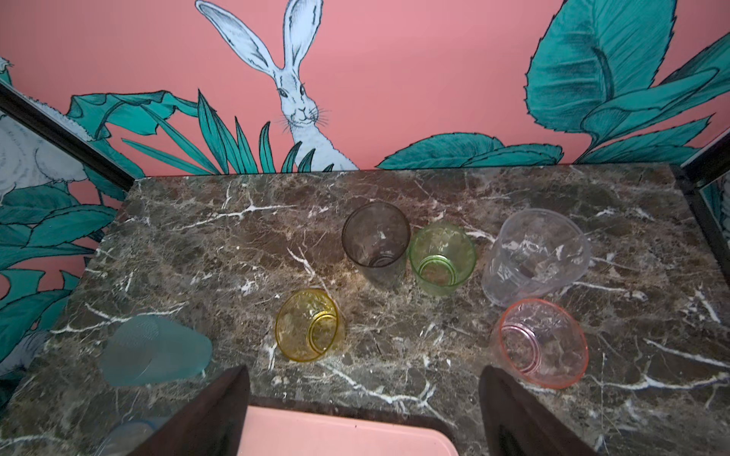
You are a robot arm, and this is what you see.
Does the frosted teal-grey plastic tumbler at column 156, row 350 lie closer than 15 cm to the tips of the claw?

Nope.

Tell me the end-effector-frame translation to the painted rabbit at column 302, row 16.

Left by 7.2 cm, up by 17.6 cm and forward by 35.4 cm.

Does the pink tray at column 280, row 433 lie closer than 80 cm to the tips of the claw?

Yep.

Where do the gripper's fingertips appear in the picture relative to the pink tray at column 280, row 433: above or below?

Above.

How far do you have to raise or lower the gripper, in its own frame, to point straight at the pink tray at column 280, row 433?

Down by 30.0 cm.

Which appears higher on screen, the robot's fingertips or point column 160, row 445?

The robot's fingertips.

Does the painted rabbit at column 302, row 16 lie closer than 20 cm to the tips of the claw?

Nope.

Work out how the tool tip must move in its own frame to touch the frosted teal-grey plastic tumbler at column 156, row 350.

Left by 25.5 cm, down by 17.6 cm and forward by 16.7 cm.

